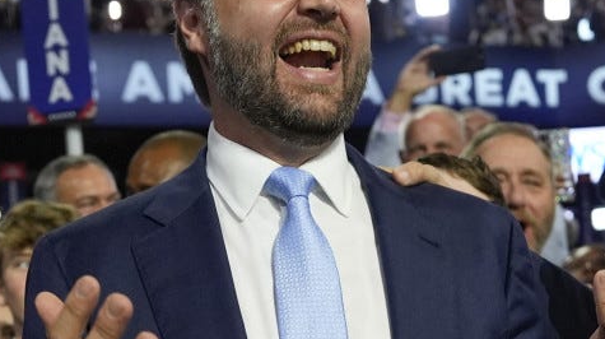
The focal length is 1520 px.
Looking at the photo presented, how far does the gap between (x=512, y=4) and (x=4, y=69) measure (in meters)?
6.01

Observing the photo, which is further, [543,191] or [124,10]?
[124,10]

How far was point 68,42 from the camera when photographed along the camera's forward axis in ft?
21.5

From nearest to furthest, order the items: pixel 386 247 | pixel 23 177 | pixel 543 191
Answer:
pixel 386 247 → pixel 543 191 → pixel 23 177

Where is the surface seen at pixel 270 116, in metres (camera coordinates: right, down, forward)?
(-0.05, -0.08, 2.19)

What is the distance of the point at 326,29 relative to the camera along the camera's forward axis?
7.20ft

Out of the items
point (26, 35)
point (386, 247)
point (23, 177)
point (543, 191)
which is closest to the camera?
point (386, 247)

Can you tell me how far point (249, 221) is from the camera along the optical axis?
221cm

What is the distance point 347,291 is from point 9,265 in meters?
2.15

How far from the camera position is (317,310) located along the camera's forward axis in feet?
6.82

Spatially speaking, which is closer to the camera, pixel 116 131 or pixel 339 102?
pixel 339 102

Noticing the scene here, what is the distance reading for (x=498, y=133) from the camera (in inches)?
176

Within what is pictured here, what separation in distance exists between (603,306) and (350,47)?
0.54 meters

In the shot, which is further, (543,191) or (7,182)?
(7,182)

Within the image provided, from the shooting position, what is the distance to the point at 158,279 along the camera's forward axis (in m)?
2.13

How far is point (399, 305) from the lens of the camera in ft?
6.88

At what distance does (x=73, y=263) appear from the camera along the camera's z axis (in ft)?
7.05

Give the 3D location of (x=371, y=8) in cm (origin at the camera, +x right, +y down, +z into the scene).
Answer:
(75, -176, 1658)

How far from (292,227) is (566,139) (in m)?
4.03

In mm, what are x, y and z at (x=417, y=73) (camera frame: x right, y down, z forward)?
(414, -348, 5487)

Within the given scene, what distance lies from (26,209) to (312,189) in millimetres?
2126

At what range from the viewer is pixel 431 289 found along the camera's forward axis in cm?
213

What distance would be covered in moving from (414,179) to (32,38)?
450 cm
